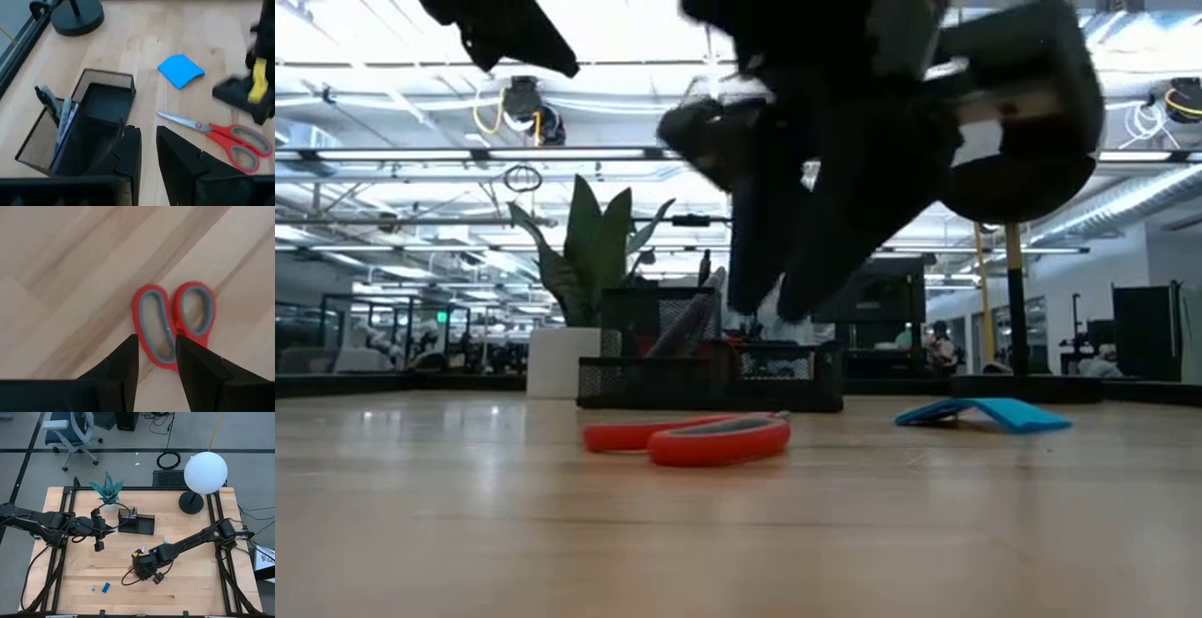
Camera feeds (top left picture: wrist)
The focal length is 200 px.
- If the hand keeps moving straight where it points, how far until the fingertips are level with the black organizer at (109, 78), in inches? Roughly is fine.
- around 12 inches
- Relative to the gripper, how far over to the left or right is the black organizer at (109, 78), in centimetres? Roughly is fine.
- left by 5 centimetres
